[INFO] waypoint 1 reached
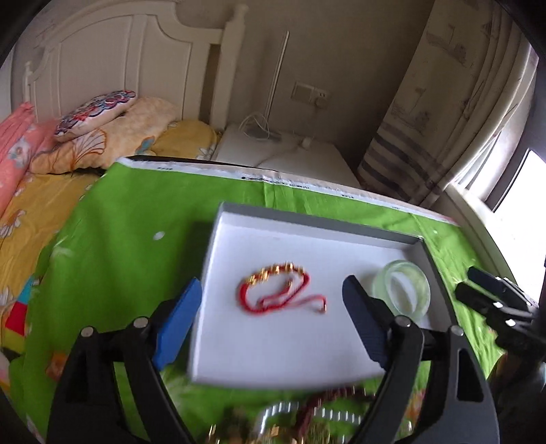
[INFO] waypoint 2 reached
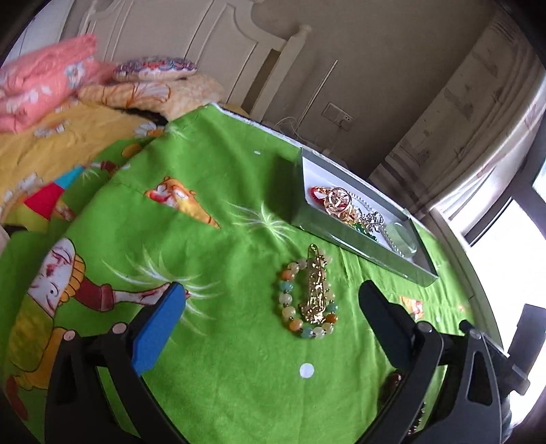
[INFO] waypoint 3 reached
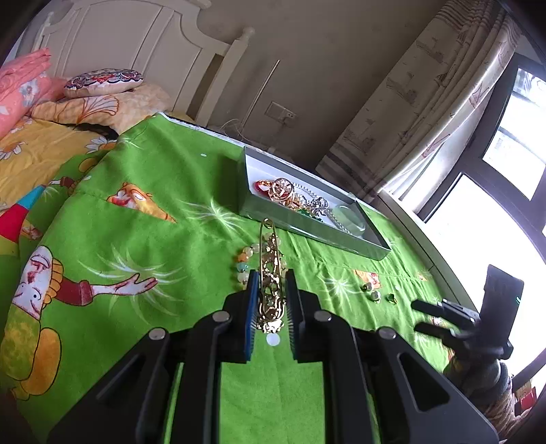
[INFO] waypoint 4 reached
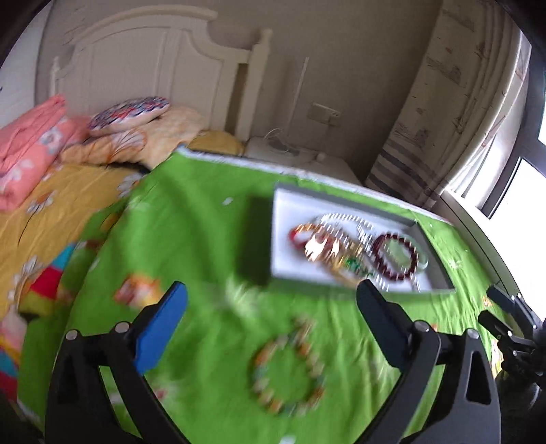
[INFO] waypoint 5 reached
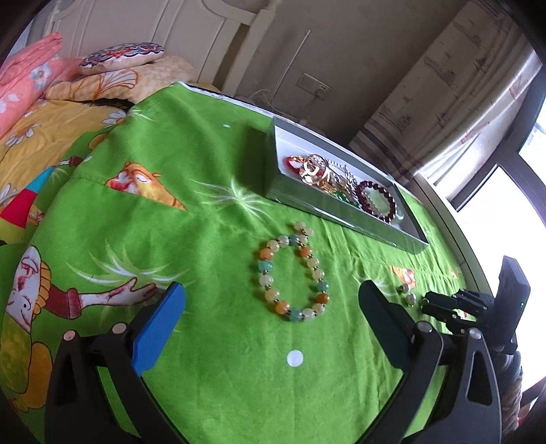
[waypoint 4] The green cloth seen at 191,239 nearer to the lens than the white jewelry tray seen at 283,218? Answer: yes
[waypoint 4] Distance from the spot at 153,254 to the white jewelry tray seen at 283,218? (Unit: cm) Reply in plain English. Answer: 17.2 centimetres
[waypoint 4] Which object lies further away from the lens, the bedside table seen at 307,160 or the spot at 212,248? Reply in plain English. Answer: It would be the bedside table seen at 307,160.
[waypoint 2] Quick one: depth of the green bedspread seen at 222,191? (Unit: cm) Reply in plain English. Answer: Roughly 21.0 centimetres.
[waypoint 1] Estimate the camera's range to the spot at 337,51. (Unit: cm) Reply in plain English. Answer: Roughly 63.1 centimetres.
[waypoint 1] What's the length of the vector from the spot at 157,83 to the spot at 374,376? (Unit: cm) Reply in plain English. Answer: Around 108.6 centimetres, point to point.
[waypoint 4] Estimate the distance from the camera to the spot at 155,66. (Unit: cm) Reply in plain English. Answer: Its depth is about 69.0 centimetres.
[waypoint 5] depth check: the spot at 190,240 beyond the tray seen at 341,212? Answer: no
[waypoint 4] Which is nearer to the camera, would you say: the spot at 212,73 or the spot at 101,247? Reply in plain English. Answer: The spot at 101,247 is in front.
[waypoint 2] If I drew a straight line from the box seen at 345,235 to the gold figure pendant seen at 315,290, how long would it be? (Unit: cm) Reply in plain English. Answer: Estimated: 8.5 centimetres.
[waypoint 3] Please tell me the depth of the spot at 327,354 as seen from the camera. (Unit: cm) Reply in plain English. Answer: I'd say 6.4 centimetres.
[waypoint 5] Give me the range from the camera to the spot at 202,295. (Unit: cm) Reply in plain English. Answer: Approximately 11.9 centimetres.
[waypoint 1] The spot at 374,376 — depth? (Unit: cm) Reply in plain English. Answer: The depth is 13.8 centimetres.
